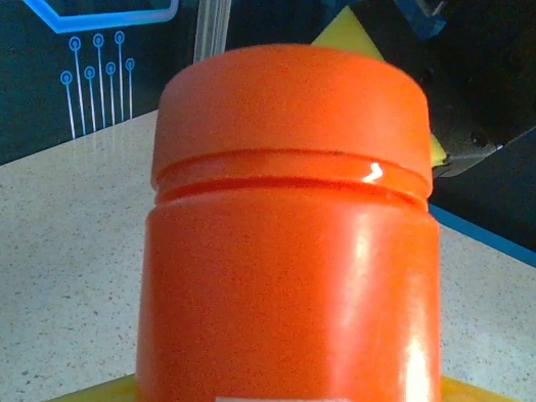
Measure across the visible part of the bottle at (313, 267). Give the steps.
Real span: about 4.6 cm
Opposite edges: (144, 267), (438, 267)
Span in pixels = 438 - 144 = 294 px
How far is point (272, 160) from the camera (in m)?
0.054
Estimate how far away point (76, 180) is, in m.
0.492
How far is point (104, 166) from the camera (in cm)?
52.8
